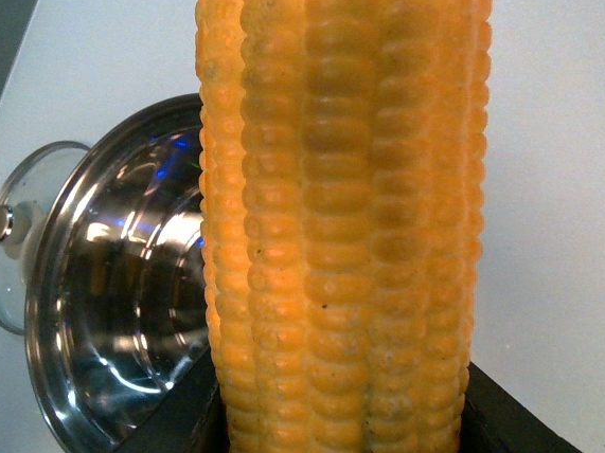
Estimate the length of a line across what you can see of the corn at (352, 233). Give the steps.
True size ≈ 4.5 cm
Edge pixels: (202, 233), (478, 233)
Size in the image = 478 - 202 = 276 px
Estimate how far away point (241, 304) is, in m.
0.067
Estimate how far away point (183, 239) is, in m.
0.362
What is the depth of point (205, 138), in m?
0.070
